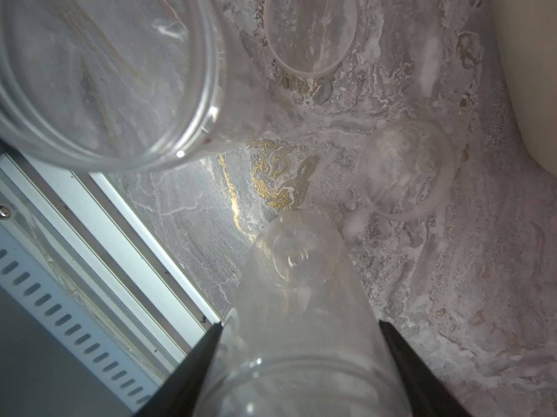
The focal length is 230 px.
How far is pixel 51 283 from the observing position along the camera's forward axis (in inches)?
8.16

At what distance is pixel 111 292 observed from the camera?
0.208m

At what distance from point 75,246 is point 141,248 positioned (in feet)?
0.166

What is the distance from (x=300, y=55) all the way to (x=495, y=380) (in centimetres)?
31.9

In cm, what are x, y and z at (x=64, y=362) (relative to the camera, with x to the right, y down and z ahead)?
(-19.0, 12.9, 23.1)

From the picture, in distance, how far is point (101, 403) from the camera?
0.243 metres

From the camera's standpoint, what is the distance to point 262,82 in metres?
0.156

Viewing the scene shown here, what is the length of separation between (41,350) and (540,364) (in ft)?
1.493

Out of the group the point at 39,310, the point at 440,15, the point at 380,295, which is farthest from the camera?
the point at 39,310

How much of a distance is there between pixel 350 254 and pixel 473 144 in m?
0.115

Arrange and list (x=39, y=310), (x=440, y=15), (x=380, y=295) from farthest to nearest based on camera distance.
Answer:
1. (x=39, y=310)
2. (x=380, y=295)
3. (x=440, y=15)

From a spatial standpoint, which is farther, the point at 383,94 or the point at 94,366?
the point at 94,366

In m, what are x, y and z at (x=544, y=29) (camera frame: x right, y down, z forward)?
(0.136, -0.085, 0.106)

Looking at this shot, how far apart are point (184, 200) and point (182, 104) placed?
2.47 inches

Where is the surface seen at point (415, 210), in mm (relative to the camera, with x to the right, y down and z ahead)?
(106, 1, 172)

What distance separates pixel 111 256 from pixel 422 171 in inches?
9.78

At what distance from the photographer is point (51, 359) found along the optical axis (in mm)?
230

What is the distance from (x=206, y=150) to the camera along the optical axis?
17.1cm

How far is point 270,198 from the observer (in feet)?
0.581

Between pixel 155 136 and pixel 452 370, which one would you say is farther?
pixel 452 370

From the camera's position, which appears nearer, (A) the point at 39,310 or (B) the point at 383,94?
(B) the point at 383,94

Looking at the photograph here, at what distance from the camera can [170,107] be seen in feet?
0.540

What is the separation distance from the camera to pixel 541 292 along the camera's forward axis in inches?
7.19
